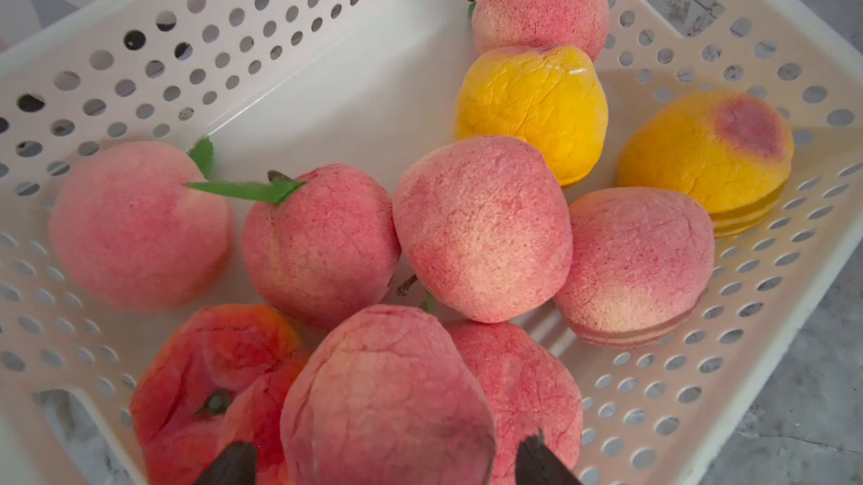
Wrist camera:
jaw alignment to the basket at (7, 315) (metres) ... left by 0.15 / up by 0.00
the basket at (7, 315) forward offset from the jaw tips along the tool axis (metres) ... 0.05
